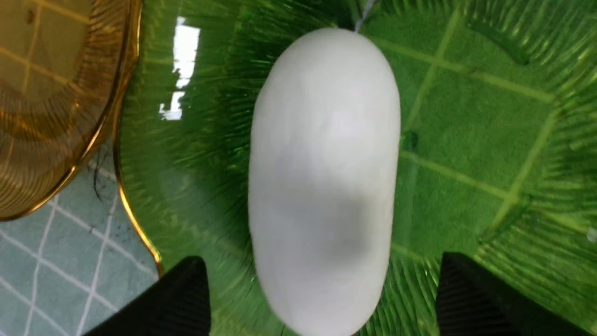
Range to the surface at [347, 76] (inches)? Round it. That's 5 inches.
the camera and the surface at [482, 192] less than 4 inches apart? No
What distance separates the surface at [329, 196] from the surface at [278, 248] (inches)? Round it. I'd say 1 inch.
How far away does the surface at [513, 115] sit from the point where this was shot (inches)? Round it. About 7 inches.
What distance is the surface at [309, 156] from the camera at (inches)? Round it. Somewhere near 6 inches.
